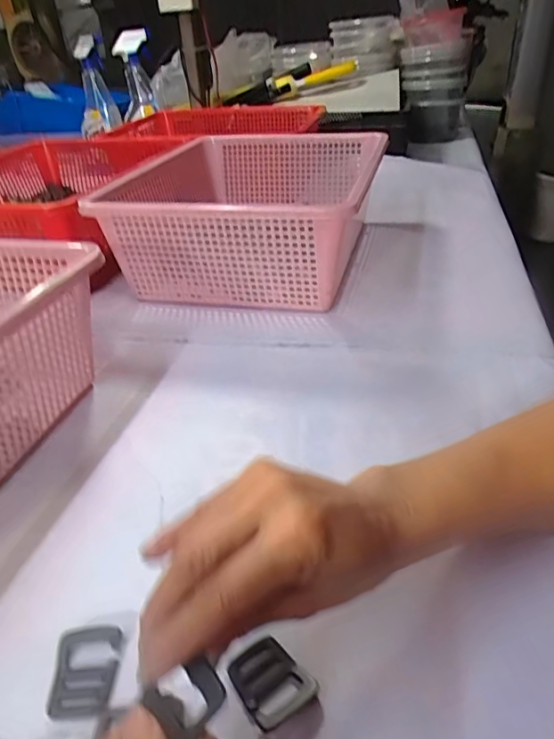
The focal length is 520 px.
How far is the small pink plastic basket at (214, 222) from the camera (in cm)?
71.0
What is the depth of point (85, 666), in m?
0.27
